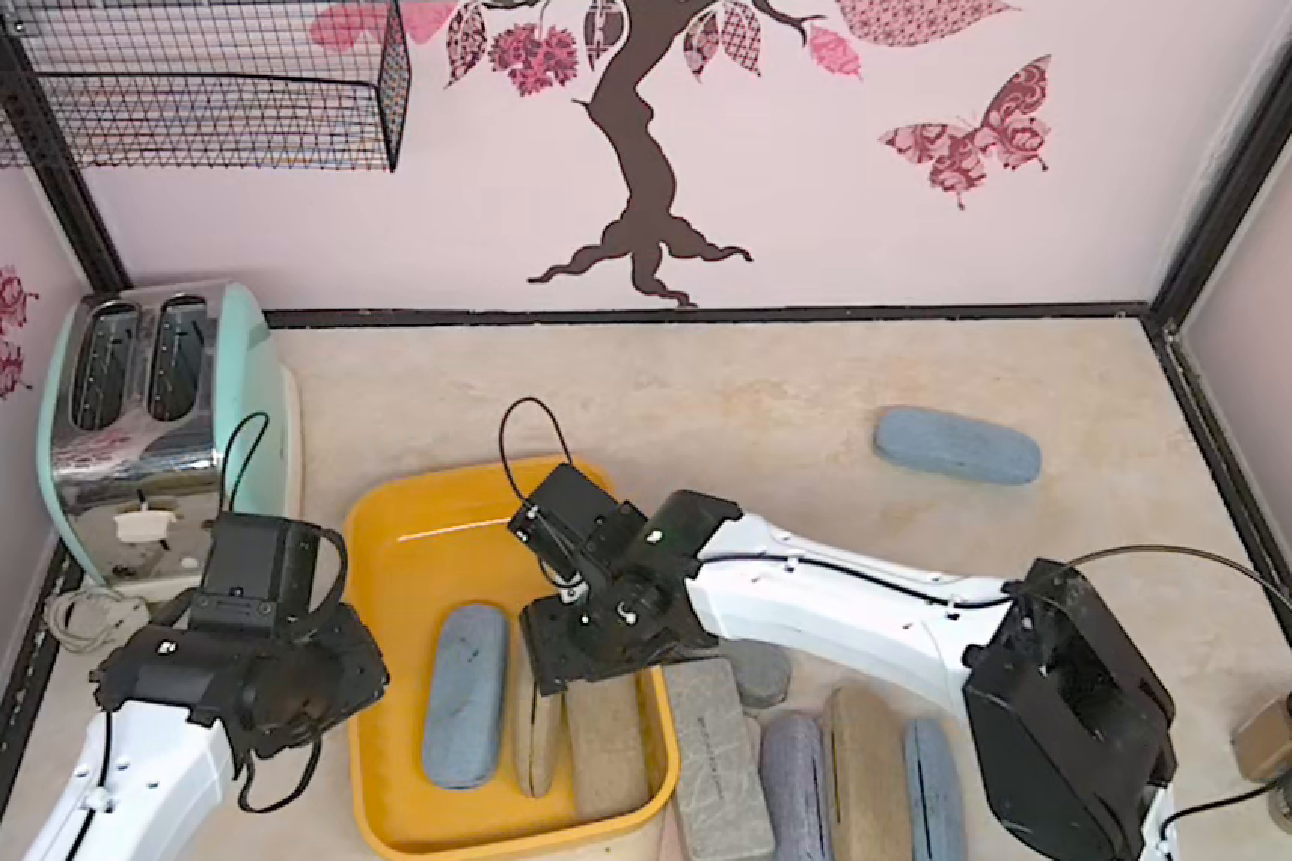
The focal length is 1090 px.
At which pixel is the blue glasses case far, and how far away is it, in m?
(905, 433), 1.096 m
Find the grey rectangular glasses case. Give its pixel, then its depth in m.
(724, 787), 0.831 m
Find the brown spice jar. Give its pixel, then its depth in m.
(1282, 735), 0.847 m
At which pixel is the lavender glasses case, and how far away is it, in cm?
(798, 793), 83.3 cm
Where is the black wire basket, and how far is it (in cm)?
(30, 68), 101.7 cm
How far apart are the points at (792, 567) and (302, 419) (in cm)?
67.8
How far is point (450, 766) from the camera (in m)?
0.88
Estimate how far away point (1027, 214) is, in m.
1.19
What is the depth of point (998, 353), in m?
1.21
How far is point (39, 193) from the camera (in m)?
1.09
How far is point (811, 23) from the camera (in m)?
1.02
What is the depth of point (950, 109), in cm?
109.6
